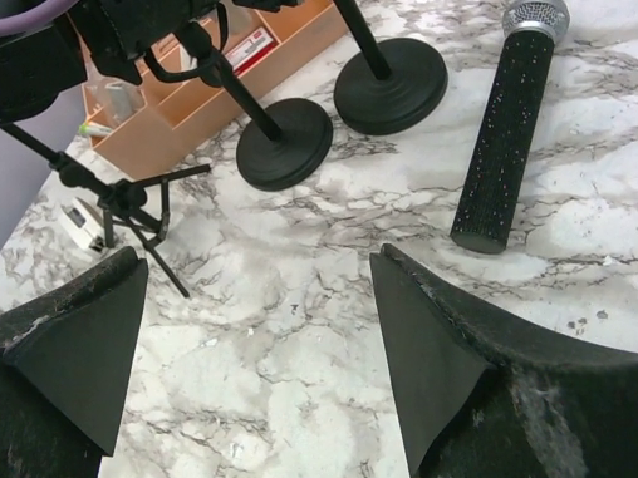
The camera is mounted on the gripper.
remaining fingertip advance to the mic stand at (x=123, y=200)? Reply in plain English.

The remaining forward travel before the fingers are even with the mic stand at (x=123, y=200) is 22.6cm.

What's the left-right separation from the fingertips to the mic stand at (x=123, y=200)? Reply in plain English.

Laterally, the mic stand at (x=123, y=200) lies away from the gripper tips by 14.3cm to the left.

